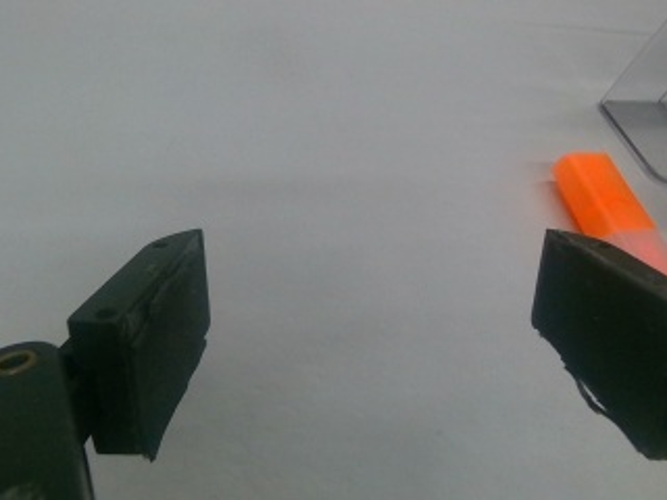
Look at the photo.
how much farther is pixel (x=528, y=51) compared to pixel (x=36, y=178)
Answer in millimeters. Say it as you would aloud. One hundred thirteen millimetres
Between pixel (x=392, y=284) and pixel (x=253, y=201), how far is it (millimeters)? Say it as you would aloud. Fifty-seven millimetres
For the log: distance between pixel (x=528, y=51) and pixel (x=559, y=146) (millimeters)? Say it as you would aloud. Eighty-one millimetres
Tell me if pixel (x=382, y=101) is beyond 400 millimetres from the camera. No
